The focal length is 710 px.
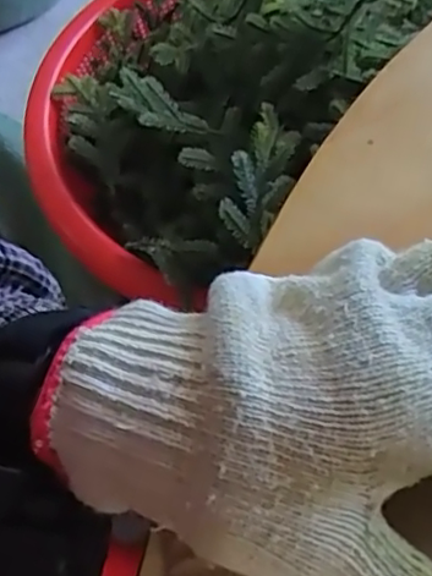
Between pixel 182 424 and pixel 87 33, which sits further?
pixel 87 33

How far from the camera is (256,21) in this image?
1.617 ft

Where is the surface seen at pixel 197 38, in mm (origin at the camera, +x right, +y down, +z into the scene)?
(-14, -189, 526)

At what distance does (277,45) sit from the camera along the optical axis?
48.0cm

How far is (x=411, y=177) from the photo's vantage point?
0.314 metres

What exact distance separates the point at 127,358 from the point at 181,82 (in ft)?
1.160

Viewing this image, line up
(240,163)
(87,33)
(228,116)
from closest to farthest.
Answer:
1. (240,163)
2. (228,116)
3. (87,33)

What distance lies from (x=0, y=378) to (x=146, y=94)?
0.310 meters

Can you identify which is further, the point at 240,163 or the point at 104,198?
the point at 104,198

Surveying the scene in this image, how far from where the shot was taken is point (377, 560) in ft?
0.654

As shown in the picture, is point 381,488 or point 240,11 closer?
point 381,488

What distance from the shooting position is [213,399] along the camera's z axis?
19.9cm

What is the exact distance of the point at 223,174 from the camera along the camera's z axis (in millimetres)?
472

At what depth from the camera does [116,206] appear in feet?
1.655

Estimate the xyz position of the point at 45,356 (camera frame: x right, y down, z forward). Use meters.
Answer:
(-0.055, 0.022, 0.225)

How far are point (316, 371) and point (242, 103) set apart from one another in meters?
0.319

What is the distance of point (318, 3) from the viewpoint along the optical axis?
1.558 ft

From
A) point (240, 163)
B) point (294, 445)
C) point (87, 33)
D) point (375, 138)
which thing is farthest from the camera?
point (87, 33)

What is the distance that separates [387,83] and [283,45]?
153mm

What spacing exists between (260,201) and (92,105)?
0.199 m

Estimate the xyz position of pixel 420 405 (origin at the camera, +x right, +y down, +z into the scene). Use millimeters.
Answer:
(56, 32, 199)

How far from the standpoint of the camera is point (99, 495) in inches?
8.47

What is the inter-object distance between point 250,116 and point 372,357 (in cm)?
31.4
